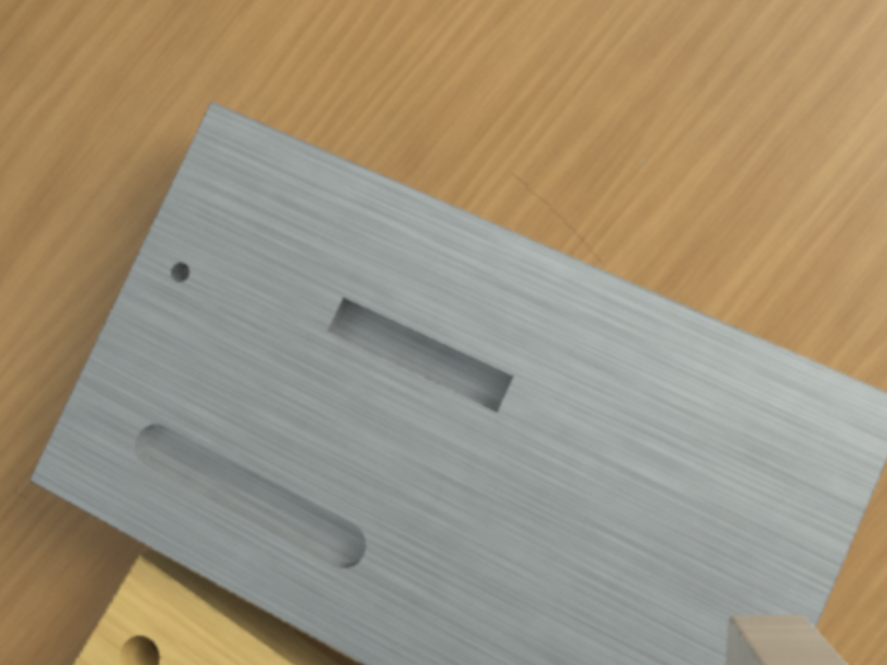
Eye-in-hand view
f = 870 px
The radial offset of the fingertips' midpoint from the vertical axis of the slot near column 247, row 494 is 30mm.
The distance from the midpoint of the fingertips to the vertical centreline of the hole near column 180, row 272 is 70mm.
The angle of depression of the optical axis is 84 deg.
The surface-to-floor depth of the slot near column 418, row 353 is 8mm.
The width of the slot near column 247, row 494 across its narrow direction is 9mm.
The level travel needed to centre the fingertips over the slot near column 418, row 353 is 38mm.
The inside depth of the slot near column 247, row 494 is 5mm.
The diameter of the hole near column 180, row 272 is 4mm.
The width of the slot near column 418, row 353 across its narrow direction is 8mm.
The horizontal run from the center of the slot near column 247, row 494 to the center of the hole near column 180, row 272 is 47mm.
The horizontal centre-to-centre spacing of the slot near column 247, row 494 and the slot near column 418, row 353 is 44mm.
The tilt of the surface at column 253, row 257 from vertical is 90 deg.
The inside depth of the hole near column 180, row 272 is 6mm.
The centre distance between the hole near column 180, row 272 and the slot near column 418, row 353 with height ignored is 53mm.
